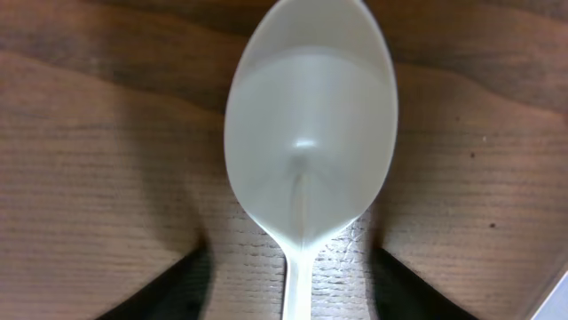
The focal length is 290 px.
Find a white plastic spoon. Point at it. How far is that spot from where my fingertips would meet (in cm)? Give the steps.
Where the fingertips would meet: at (283, 262), depth ≈ 9.5 cm
White plastic spoon: at (312, 109), depth ≈ 6.4 cm
Ahead = object depth - fingertip depth = 6.4 - 9.5 = -3.1 cm
Right of the fingertips ≈ 0.7 cm
Down from the fingertips ≈ -4.5 cm
Straight-line distance = sqrt(ahead^2 + right^2 + down^2) = sqrt((-3.1)^2 + 0.7^2 + (-4.5)^2) = 5.5 cm
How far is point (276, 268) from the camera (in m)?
0.097
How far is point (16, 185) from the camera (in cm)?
8.1
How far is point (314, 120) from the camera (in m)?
0.065
